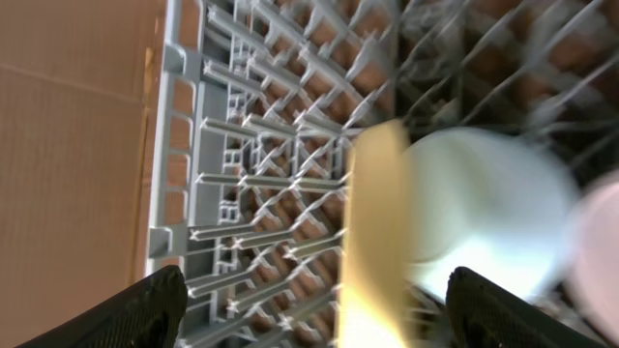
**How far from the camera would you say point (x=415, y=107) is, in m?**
0.280

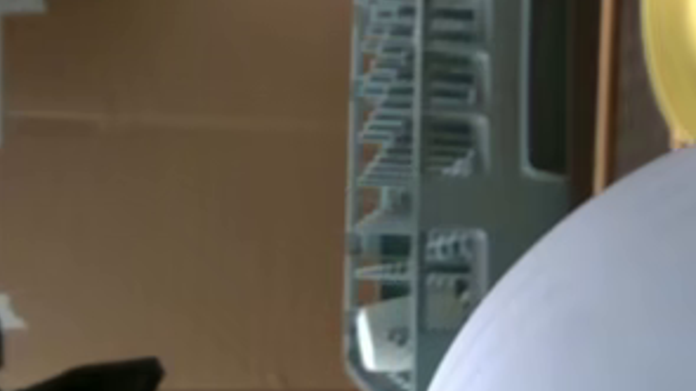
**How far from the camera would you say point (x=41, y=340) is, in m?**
1.072

